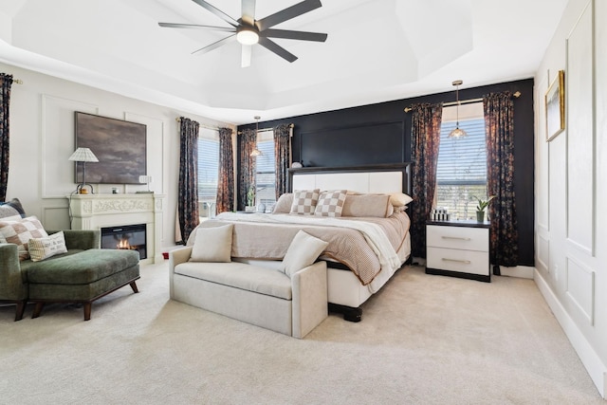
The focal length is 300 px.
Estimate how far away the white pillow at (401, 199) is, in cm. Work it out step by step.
Edge pixels: (389, 200), (412, 199)
Actual size ≈ 33.3 cm
Apparent size = √((412 − 389)² + (200 − 199)²) = 23 px
Distance = focal length × actual size ÷ apparent size = 300 × 33.3 ÷ 23 = 434.3 cm
